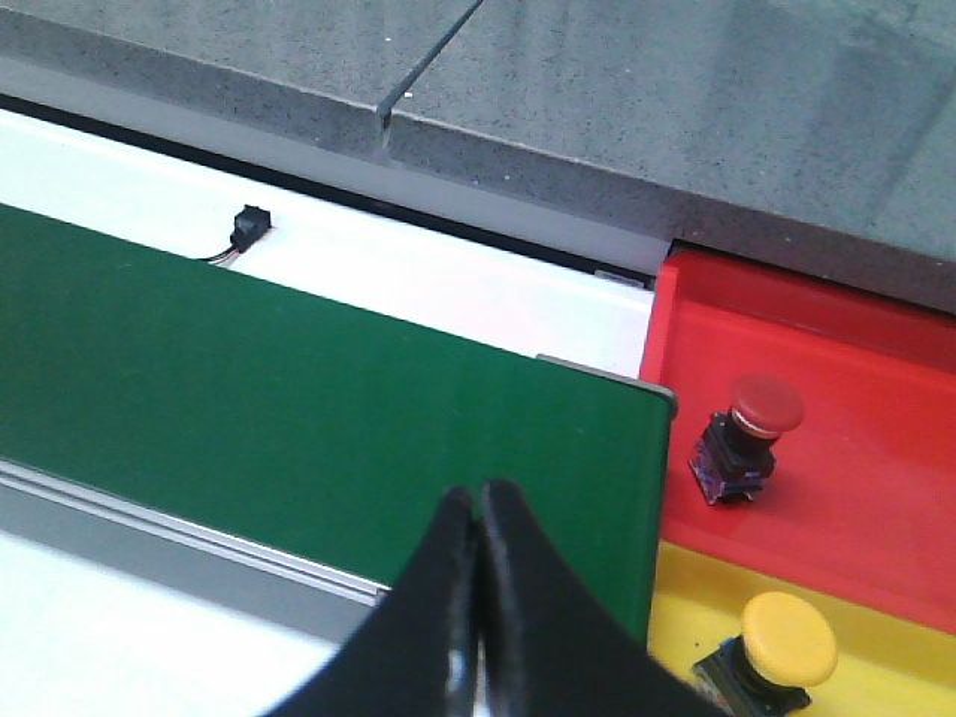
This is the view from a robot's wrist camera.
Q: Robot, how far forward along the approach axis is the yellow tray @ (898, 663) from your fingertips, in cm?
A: ~19.2 centimeters
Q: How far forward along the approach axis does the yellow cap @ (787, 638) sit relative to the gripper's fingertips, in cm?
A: ~13.8 centimeters
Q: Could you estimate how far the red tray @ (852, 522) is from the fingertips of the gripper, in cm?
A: ~38.9 centimeters
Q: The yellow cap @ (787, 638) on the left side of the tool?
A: no
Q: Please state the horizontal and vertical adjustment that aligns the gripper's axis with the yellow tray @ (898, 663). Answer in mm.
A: right 207 millimeters, down 208 millimeters
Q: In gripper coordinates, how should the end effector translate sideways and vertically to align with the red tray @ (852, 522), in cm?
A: right 21.5 centimeters, down 17.8 centimeters
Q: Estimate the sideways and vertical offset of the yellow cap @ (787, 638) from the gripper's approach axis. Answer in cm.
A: right 12.1 centimeters, down 14.4 centimeters
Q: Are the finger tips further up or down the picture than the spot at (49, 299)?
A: down
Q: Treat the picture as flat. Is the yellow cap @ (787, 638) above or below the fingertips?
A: below
